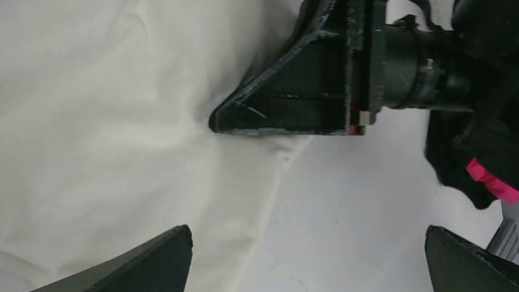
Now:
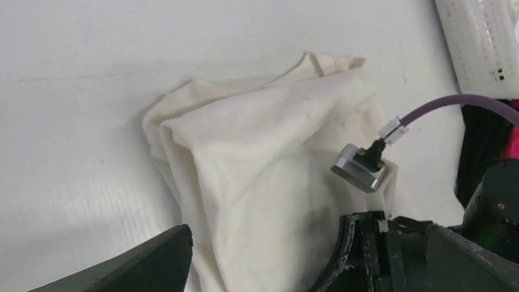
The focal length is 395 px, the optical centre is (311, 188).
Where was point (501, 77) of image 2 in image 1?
hidden
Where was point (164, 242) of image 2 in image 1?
on the gripper
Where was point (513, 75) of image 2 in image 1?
hidden
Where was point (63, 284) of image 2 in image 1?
on the gripper
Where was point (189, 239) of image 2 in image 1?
on the gripper
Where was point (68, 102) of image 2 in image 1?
out of view
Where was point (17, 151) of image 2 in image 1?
out of view
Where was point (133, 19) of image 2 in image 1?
out of view
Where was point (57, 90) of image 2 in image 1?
out of view
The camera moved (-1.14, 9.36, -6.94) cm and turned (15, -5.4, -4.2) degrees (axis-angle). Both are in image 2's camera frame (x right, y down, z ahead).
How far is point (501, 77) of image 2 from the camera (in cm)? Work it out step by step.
In image 1: hidden, so can't triangulate
Estimated depth ~ 52.0 cm
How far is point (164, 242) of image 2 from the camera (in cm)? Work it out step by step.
In image 1: it moves with the camera, so can't triangulate
Estimated depth ~ 12.3 cm
